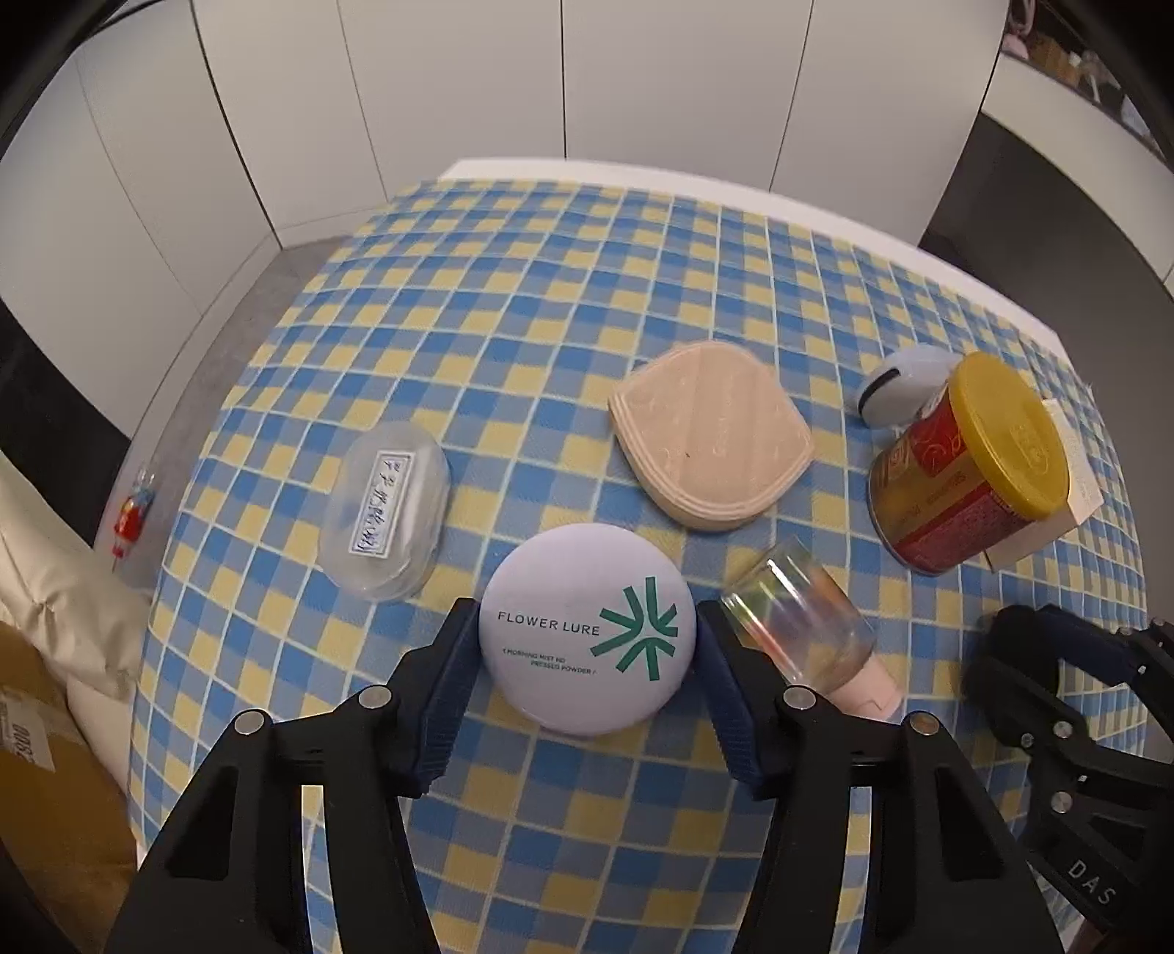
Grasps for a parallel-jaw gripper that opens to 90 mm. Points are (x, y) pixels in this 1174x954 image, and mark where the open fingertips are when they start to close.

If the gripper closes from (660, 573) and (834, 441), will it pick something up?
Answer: No

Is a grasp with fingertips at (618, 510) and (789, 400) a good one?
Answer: Yes

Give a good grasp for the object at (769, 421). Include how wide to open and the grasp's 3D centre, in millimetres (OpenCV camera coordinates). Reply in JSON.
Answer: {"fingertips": [[661, 346], [789, 548]], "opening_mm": 88, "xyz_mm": [47, -20, 147]}

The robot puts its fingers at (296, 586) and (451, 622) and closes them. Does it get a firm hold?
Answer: No

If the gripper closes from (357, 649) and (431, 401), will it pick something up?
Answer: Yes

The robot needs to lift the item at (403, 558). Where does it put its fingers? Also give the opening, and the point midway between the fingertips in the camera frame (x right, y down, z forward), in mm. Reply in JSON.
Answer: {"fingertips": [[314, 506], [478, 520]], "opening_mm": 61, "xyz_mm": [-62, 5, 134]}

